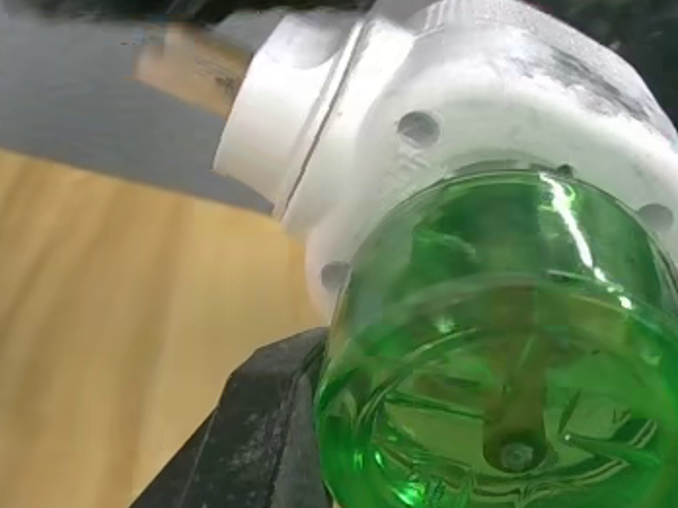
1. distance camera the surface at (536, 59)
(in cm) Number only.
9.6
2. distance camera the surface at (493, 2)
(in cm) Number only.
10.7
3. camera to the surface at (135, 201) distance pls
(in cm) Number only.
50.9
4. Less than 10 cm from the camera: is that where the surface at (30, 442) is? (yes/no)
no
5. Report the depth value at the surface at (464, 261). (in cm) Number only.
7.4
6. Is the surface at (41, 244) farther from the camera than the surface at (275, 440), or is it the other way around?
surface at (41, 244)
